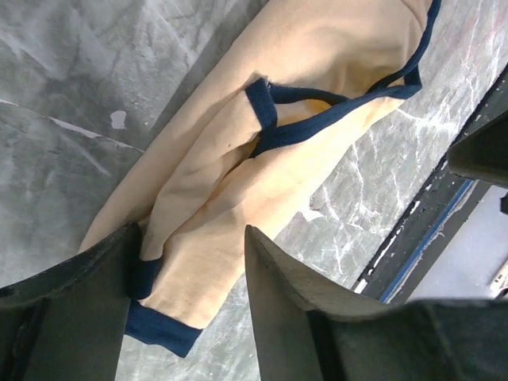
If the navy hem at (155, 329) must end up exactly halfway across the photo, which way does it travel, right or left?
right
To centre the navy hem, which direction would be productive to pan, left or right?
left
